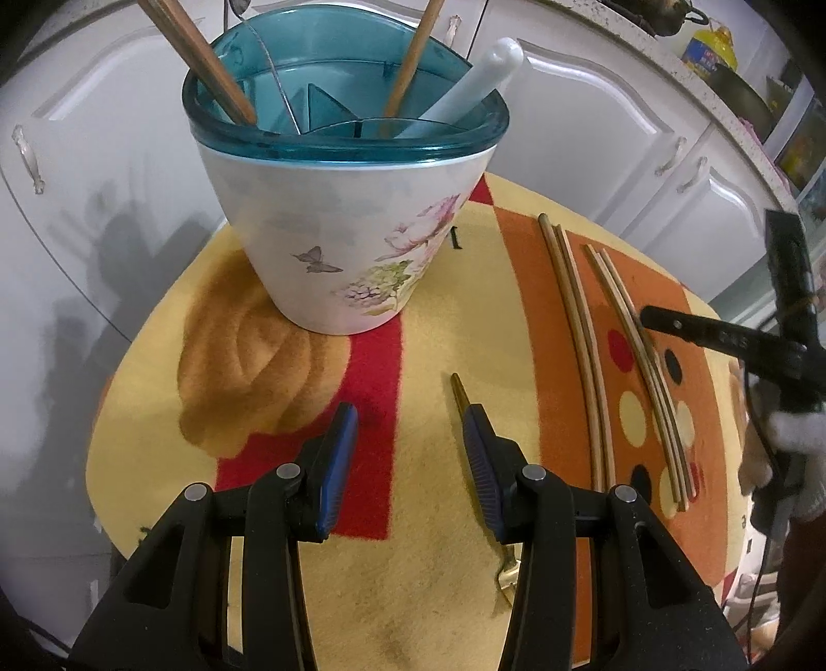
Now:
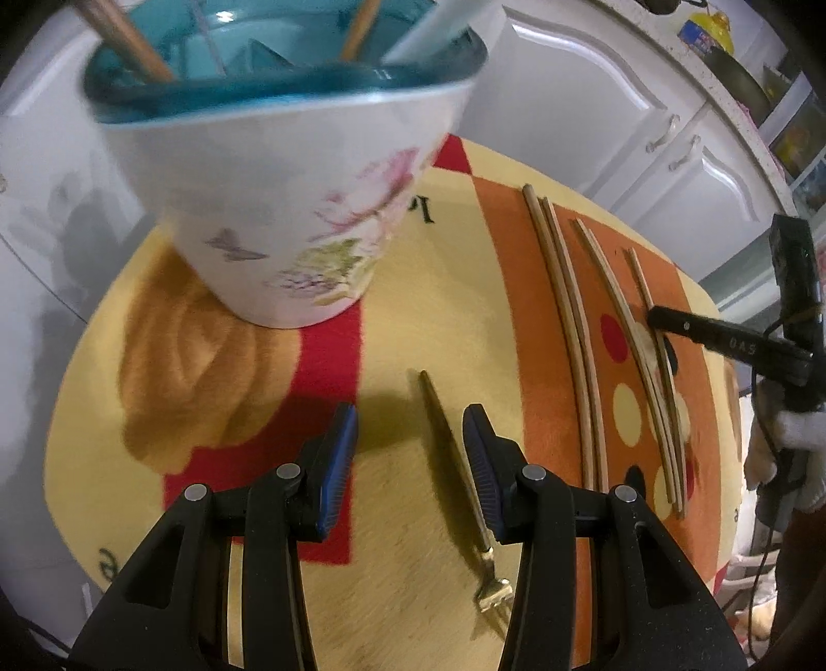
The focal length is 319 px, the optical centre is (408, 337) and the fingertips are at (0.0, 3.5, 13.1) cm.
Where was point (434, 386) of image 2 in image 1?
[464, 386]
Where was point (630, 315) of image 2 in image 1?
[635, 329]
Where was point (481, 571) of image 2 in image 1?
[502, 551]
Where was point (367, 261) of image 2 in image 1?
[412, 279]
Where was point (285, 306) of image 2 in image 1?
[339, 315]
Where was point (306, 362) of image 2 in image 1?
[355, 363]
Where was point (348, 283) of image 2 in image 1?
[395, 297]
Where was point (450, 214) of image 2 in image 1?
[474, 240]
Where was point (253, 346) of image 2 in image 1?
[308, 348]
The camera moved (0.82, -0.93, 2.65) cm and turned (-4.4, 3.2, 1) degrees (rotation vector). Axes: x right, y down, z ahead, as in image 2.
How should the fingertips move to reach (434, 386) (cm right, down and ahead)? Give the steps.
Same point in image 1: (464, 386)
Lens distortion: small
Without the rotation = (464, 386) rotated by (4.4, -3.2, -1) degrees = (446, 360)
Disparity in y = 360 - 386 = -26 px
Pixels from centre = 360 - 337 = 23 px
Depth = (focal length * move down - pixels from centre * move ahead) / disparity = (319 * (-0.93) - 23 * 2.65) / (-26) = (-296.67 - 60.95) / (-26) = -357.62 / (-26) = 13.8 cm
Right of the camera = (x - centre x) * depth / focal length = (434 - 408) * 13.8 / 319 = 1.1 cm
Down from the camera = (y - centre y) * depth / focal length = (386 - 337) * 13.8 / 319 = 2.1 cm
Offset = (right, down, depth) - fingertips = (1.1, 2.1, 13.8) - (0.0, 3.5, 13.1) = (1.1, -1.4, 0.7) cm
Between the fingers? maybe
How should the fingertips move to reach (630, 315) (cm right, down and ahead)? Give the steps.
Same point in image 1: (635, 329)
Lens distortion: too large to triangulate
Depth by eye ≈ 19.7 cm
Right of the camera ≈ 16.7 cm
Down from the camera ≈ -1.7 cm
Offset = (right, down, depth) - fingertips = (16.7, -1.7, 19.7) - (0.0, 3.5, 13.1) = (16.7, -5.2, 6.6) cm
Between the fingers? no
